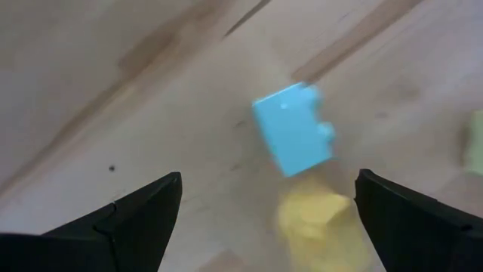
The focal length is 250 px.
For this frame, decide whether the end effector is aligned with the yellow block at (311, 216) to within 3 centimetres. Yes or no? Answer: no
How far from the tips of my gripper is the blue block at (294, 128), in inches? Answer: That's about 1.1 inches.
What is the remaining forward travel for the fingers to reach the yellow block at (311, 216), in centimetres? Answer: Around 1.4 centimetres forward.
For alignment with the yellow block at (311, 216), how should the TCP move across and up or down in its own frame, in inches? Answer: Move the gripper 1.0 inches right and 1.2 inches down.
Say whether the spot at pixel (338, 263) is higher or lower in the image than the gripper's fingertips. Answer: In the image, the spot at pixel (338, 263) appears lower than the gripper's fingertips.
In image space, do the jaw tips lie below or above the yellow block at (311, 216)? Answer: The jaw tips appear above the yellow block at (311, 216) in the 2D image.
